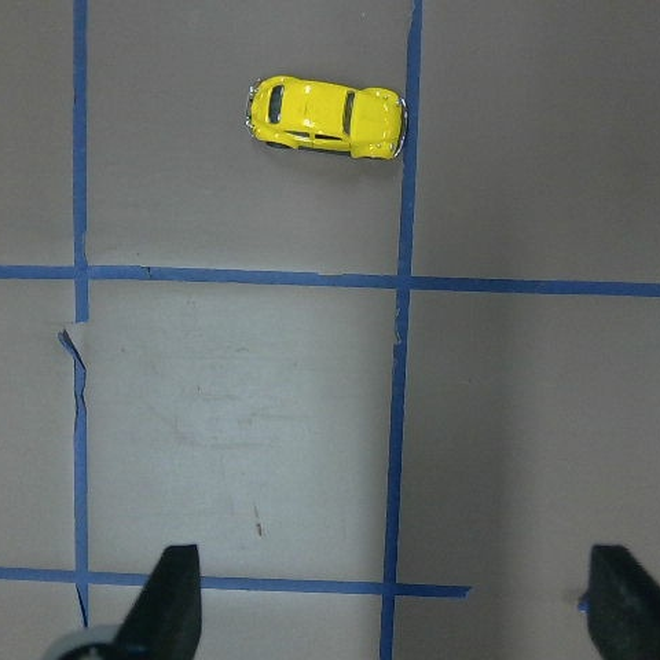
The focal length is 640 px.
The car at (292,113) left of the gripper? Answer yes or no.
Yes

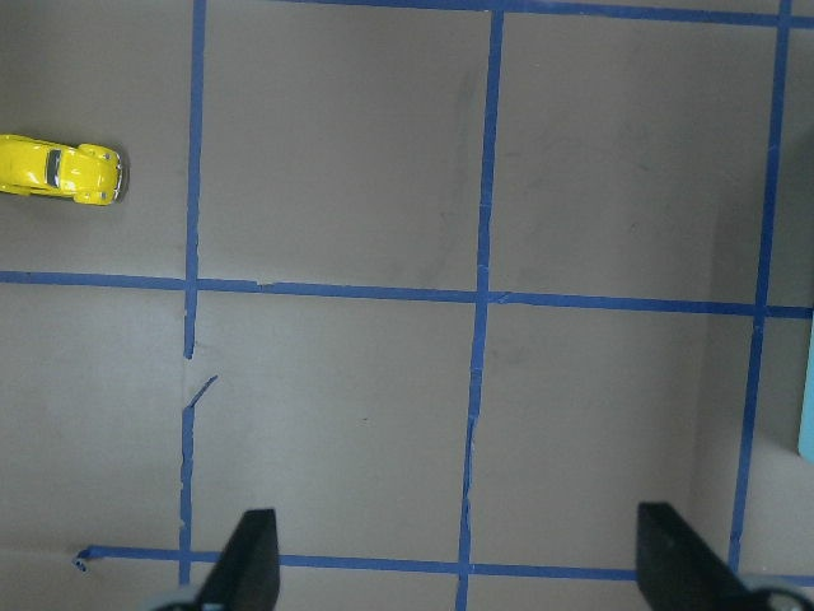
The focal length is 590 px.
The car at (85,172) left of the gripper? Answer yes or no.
Yes

